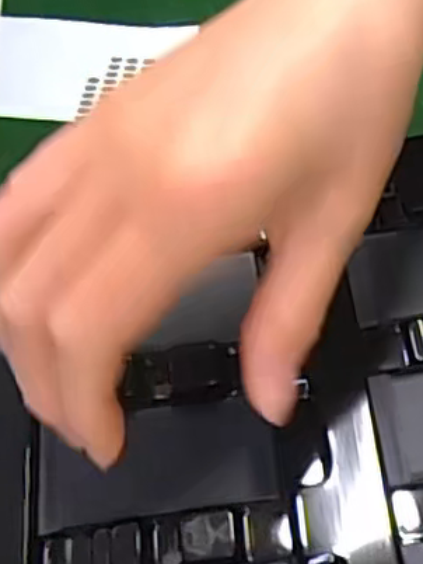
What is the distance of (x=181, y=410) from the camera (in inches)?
11.31

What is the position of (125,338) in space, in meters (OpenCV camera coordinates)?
(-0.020, 0.013, 0.205)

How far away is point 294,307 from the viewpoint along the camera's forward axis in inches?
8.69

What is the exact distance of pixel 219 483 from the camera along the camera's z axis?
278 mm

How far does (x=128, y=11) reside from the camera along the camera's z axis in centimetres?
44.7

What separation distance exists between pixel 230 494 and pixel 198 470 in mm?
13

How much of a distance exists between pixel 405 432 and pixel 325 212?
0.097 m

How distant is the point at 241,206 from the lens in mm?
199

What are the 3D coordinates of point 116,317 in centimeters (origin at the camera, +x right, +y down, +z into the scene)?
(-2.2, 0.8, 20.3)

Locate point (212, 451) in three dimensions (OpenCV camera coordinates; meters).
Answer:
(0.001, 0.055, 0.283)

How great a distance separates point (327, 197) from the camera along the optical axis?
211mm

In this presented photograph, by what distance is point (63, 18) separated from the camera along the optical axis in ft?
1.458

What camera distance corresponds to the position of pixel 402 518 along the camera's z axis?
0.861 feet

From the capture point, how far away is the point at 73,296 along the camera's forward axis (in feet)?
0.673
